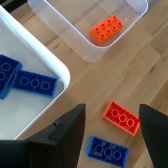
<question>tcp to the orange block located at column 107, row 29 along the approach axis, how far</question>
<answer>Still 21.6 cm.</answer>
